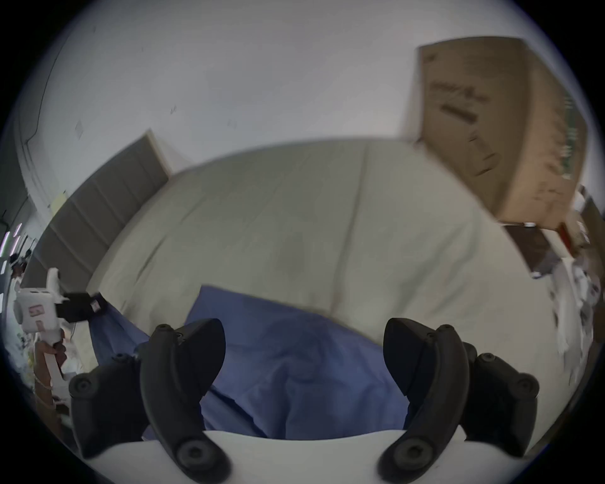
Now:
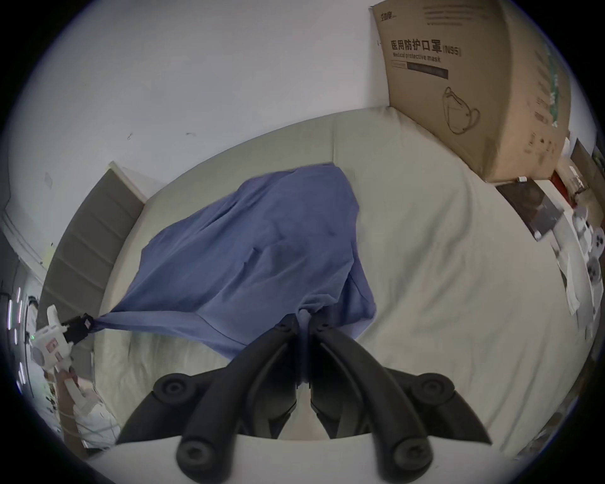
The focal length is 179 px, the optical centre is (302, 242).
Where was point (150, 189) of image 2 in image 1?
[178, 165]
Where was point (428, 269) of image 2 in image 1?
[433, 283]
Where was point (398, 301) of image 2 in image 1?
[404, 305]
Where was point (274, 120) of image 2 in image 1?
[312, 131]
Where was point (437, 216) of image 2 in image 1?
[447, 241]
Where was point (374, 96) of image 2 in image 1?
[407, 129]
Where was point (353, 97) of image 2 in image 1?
[388, 126]
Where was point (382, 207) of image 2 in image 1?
[399, 225]
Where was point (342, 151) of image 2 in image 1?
[371, 172]
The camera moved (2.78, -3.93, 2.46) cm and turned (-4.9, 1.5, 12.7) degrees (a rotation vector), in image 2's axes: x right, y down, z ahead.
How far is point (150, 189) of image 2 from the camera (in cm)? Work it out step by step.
Match in image 1: (178, 165)
Lens distortion: too large to triangulate
Estimated depth ≈ 83.2 cm
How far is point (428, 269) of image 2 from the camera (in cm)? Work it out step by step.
Match in image 1: (433, 283)
Lens distortion: too large to triangulate
Estimated depth ≈ 20.8 cm
